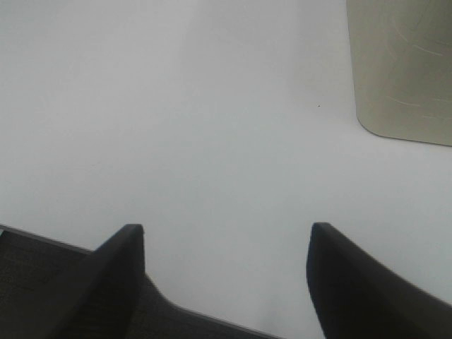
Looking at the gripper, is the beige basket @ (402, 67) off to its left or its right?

Right

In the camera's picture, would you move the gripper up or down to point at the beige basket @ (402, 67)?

Up

